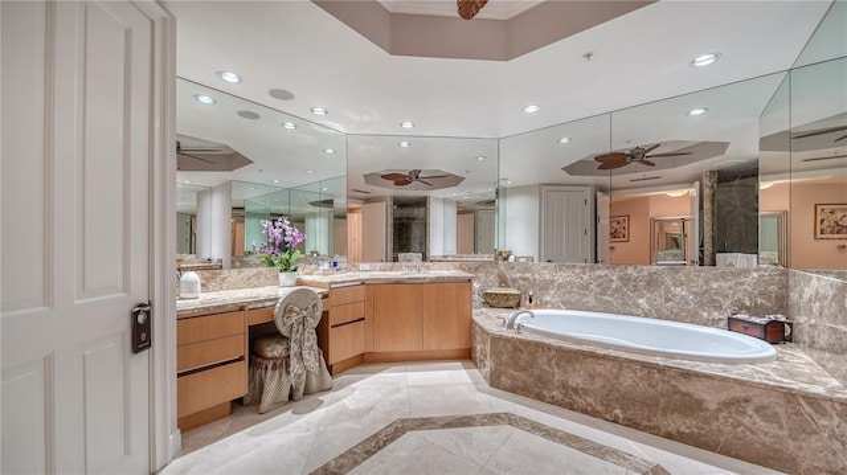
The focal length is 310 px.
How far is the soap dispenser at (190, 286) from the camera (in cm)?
228.5
